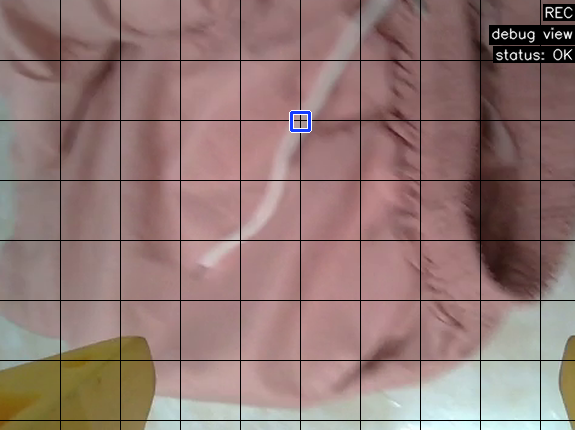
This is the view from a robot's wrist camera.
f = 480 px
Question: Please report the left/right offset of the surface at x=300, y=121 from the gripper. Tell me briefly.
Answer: From here, 26 millimetres left.

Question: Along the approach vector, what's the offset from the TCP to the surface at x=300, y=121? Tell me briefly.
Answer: Still 154 millimetres.

